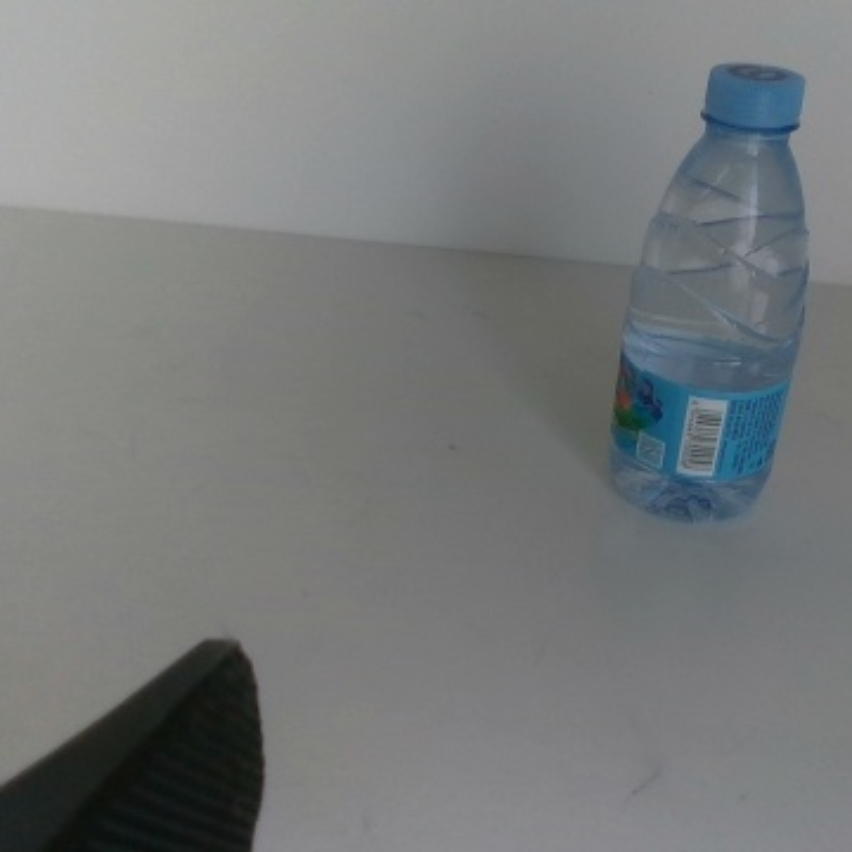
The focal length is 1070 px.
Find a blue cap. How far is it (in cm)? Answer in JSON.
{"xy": [756, 93], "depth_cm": 34.6}
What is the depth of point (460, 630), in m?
0.36
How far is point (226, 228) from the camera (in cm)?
63.3
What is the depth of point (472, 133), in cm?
60.4
